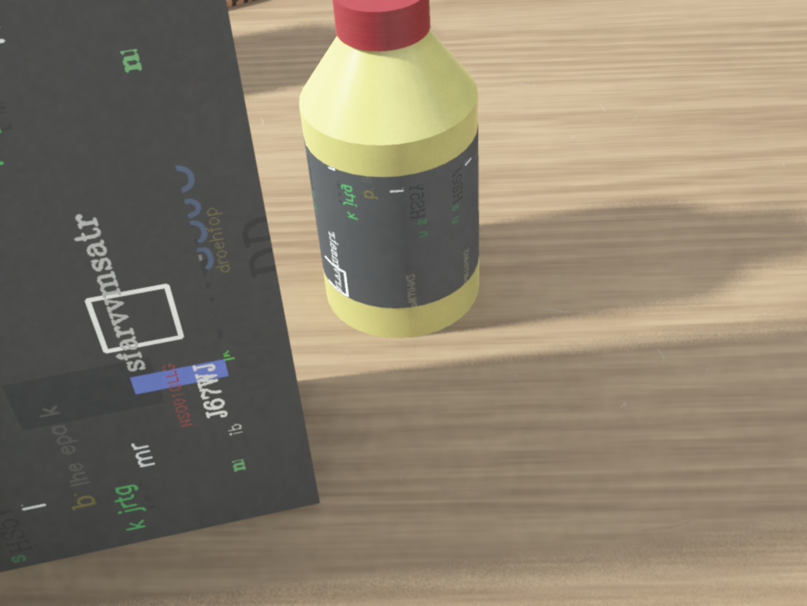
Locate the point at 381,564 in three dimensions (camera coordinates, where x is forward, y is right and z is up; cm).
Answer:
(30.1, -0.7, -7.8)

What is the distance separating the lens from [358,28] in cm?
30.5

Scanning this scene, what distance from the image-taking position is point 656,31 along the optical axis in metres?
0.53

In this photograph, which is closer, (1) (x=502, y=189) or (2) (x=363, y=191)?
(2) (x=363, y=191)

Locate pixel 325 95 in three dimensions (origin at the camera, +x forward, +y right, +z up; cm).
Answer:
(32.0, -2.5, 6.6)

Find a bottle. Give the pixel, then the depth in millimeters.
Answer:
[393, 170], 320 millimeters

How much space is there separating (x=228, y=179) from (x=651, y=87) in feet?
1.02

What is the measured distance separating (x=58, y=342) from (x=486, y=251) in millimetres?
196

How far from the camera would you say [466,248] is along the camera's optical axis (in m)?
0.36

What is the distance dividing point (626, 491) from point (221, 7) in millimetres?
194

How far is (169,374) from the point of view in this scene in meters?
0.27

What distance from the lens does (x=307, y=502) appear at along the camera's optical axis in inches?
12.43

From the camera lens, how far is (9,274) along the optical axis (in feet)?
0.77

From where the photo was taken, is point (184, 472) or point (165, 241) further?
point (184, 472)

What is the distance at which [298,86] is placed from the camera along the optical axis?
0.51 metres

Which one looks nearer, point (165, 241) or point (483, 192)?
point (165, 241)

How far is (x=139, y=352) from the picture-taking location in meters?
0.26

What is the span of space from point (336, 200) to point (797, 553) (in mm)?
179
